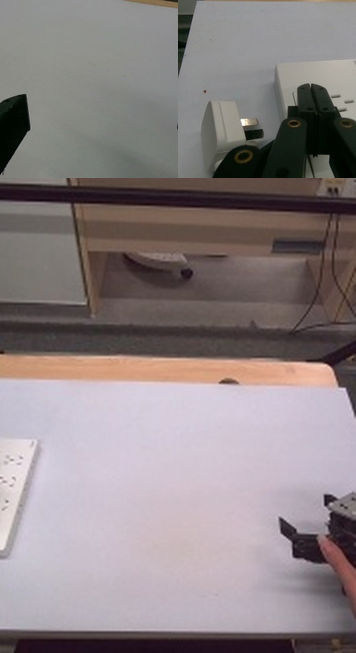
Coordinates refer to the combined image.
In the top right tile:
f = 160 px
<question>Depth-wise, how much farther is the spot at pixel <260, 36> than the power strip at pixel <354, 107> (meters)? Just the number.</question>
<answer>0.096</answer>
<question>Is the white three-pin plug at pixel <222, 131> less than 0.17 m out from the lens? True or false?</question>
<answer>True.</answer>
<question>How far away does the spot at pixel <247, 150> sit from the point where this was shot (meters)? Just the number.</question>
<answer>0.060</answer>
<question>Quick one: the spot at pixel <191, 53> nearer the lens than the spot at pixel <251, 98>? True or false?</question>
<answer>False.</answer>
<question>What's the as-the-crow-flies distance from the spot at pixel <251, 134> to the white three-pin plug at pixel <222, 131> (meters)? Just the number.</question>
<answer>0.022</answer>
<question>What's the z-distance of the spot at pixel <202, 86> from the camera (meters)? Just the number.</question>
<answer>0.161</answer>
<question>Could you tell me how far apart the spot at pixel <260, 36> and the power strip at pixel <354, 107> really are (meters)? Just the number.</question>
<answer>0.147</answer>
